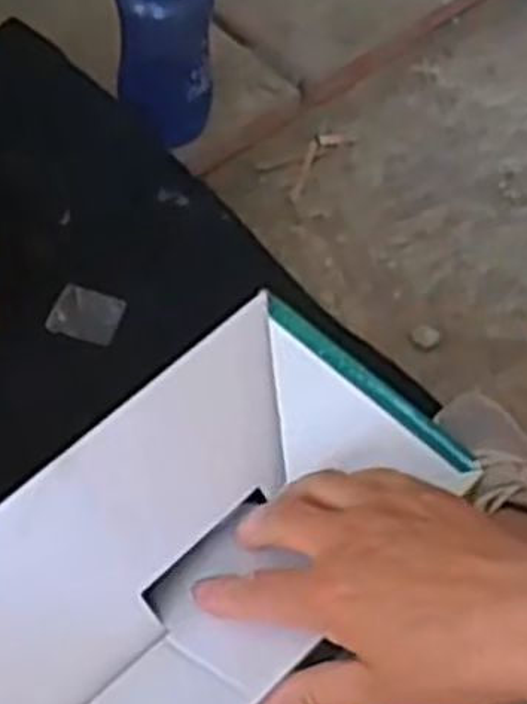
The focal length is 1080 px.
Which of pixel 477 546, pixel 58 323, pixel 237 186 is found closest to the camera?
pixel 477 546

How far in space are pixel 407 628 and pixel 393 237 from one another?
67.0 centimetres

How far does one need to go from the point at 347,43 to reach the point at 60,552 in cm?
76.0

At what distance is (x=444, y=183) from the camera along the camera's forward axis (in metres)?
1.042

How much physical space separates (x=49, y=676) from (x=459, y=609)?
0.178 m

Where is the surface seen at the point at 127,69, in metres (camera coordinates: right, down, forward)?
(-0.117, -0.241, 0.938)

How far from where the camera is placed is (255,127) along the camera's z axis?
40.44 inches

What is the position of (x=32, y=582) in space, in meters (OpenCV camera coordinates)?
(-0.097, 0.097, 0.444)

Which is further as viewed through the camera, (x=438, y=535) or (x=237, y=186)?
(x=237, y=186)

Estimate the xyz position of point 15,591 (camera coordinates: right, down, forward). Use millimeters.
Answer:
(-103, 100, 441)

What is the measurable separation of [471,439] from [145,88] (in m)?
0.407

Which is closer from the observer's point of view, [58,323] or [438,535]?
[438,535]

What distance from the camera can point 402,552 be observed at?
38.5 cm

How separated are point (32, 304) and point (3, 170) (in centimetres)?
11.6

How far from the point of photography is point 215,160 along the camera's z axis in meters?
1.011

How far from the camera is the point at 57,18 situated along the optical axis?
108.1cm

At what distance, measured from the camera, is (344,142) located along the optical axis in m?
1.061

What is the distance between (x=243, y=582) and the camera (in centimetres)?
42.7

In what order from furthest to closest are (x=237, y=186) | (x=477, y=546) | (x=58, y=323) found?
(x=237, y=186), (x=58, y=323), (x=477, y=546)

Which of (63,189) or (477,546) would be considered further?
(63,189)

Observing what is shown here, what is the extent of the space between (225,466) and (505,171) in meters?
0.668

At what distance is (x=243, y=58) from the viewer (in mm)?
1067

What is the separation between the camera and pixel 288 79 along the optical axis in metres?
1.070
